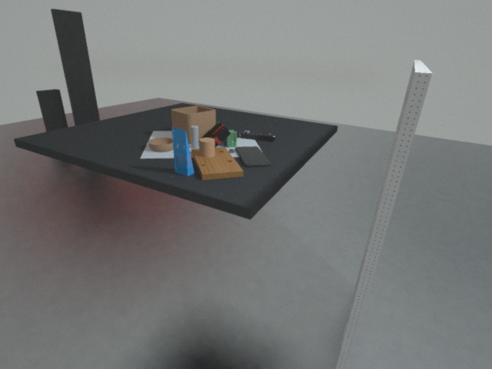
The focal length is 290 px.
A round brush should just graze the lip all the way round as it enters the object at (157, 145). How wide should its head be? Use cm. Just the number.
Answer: 8
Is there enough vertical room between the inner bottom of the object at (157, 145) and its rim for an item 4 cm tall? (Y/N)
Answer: N
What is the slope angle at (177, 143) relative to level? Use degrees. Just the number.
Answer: 90
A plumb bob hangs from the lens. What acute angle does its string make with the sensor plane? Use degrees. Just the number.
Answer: 25
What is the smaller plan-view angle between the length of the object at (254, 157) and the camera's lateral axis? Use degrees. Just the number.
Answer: 77
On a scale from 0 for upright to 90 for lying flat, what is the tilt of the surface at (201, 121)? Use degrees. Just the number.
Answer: 0
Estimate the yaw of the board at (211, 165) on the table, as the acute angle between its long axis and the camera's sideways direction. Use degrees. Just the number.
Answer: 73
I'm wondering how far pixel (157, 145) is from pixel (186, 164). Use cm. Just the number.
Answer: 20
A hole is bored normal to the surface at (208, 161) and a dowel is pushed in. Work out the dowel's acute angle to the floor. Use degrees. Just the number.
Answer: 90
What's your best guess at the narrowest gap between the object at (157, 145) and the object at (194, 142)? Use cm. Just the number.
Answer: 5
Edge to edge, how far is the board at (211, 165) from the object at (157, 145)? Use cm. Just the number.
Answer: 6
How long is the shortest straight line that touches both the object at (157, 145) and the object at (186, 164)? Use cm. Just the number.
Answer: 15
